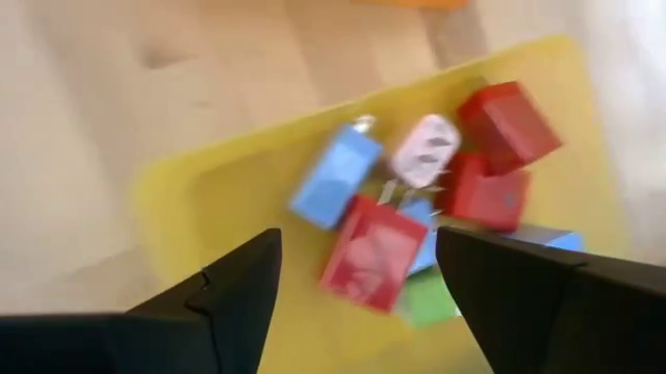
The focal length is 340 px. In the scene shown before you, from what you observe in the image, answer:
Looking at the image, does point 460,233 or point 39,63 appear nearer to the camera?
point 460,233

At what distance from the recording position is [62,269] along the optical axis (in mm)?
192

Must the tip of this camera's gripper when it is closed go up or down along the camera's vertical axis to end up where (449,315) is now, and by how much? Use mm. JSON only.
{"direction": "down", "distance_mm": 66}

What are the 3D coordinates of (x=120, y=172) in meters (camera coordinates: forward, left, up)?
(0.197, 0.124, 0.007)

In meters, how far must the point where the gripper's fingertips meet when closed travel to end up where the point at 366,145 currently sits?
0.085

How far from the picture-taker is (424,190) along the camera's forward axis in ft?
0.767

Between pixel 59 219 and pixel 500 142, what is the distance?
265 millimetres

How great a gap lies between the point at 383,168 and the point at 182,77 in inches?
5.48

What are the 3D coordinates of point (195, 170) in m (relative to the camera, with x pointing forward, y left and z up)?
(0.207, 0.083, 0.009)

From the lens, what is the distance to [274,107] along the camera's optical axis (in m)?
0.218

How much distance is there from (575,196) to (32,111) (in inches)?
15.31

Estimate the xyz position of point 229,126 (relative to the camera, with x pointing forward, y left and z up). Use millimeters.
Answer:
(211, 64, 37)

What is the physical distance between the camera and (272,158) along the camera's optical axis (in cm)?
21.8

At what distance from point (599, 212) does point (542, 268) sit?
0.296m

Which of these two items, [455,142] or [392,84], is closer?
[455,142]

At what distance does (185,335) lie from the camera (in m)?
0.051

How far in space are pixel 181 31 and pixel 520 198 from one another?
246mm

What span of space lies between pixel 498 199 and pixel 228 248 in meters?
0.181

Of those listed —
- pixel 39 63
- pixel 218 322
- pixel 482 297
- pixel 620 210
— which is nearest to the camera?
pixel 218 322

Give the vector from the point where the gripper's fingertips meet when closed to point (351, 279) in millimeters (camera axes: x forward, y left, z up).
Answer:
(77, -1, -34)

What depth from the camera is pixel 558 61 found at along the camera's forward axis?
27.3cm

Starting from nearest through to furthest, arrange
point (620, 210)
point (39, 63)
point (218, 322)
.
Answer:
point (218, 322), point (39, 63), point (620, 210)

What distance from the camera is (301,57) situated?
8.70 inches

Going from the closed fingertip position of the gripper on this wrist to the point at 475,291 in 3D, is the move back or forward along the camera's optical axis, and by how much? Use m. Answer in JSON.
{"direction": "back", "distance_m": 0.025}

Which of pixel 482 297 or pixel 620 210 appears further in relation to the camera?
pixel 620 210

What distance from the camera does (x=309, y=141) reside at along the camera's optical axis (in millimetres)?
224

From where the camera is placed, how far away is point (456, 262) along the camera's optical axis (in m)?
0.093
